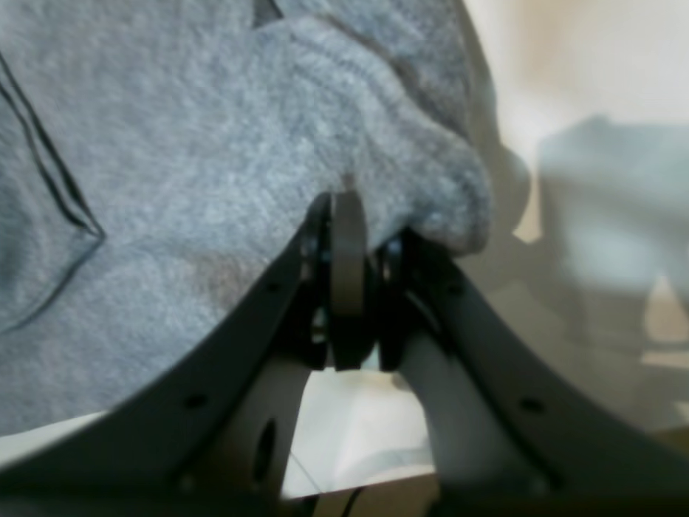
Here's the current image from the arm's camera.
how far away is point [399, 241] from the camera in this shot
About 3.8 in

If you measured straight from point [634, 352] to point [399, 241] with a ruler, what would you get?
About 3.5 in

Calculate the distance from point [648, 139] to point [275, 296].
About 4.0 in

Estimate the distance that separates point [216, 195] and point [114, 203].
About 1.8 in

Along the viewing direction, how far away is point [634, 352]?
About 4.9 in

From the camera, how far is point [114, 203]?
About 6.1 in

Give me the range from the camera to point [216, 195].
About 5.5 in

